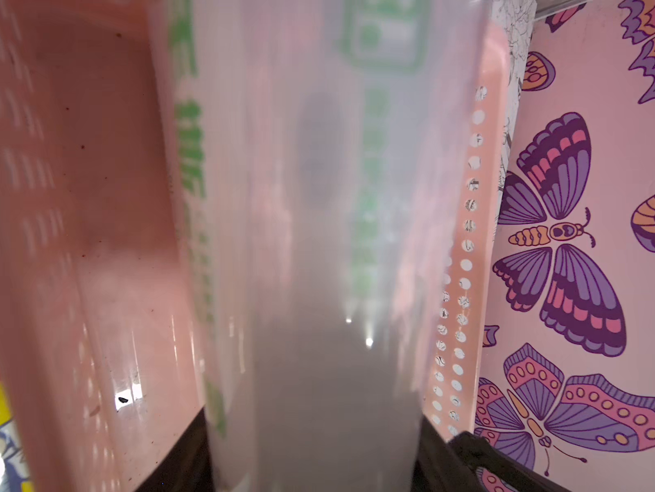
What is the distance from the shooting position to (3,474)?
0.108 meters

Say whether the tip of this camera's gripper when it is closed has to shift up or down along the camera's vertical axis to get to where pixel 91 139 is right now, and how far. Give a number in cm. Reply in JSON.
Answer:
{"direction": "up", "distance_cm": 9.0}

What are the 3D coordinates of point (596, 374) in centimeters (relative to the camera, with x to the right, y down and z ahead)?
(36.4, 16.2, 40.1)

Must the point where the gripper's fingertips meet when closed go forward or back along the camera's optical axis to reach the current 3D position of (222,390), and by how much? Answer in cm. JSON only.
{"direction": "back", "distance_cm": 4.0}

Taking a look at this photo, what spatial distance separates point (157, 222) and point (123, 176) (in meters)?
0.023

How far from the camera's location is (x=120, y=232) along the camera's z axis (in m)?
0.119

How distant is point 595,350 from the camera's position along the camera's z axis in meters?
0.401

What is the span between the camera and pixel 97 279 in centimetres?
11.6

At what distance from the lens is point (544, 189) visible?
440 mm

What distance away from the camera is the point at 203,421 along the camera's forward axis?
2.96 inches

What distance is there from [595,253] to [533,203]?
9.8 cm

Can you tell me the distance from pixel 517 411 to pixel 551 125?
1.375ft

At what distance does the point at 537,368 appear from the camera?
447mm

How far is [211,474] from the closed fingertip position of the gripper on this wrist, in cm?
3.5

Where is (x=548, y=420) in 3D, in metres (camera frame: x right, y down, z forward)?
(0.329, 0.244, 0.436)

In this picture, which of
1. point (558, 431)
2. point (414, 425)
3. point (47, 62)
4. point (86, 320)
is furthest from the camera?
point (558, 431)

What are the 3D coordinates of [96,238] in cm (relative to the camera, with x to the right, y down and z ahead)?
(-10.0, -0.3, 11.3)

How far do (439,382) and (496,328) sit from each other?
0.318 m

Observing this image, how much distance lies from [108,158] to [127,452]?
0.137 m

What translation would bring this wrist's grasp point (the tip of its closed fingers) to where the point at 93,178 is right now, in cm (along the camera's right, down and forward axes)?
(-9.2, -7.5, 1.3)

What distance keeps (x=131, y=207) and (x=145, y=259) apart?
0.077ft

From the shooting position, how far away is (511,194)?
47.1 centimetres

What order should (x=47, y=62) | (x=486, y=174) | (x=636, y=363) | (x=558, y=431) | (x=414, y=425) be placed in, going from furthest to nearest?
(x=558, y=431) → (x=636, y=363) → (x=486, y=174) → (x=47, y=62) → (x=414, y=425)

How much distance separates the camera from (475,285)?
200 mm

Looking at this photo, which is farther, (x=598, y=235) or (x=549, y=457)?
(x=549, y=457)

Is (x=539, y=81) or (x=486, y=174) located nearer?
(x=486, y=174)
